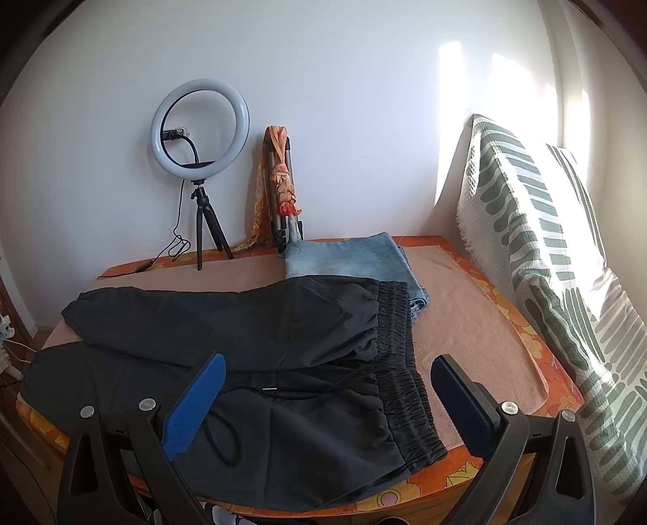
the loose drawstring at x=269, y=389 → the surface at x=398, y=351 length: 18.8 cm
depth of the tripod: 50.7 cm
the surface at x=430, y=133 camera distance: 58.5 cm
direct distance the surface at x=280, y=429–the surface at x=224, y=411: 8.0 cm
scarf-wrapped stand position in the image: x=279, y=186
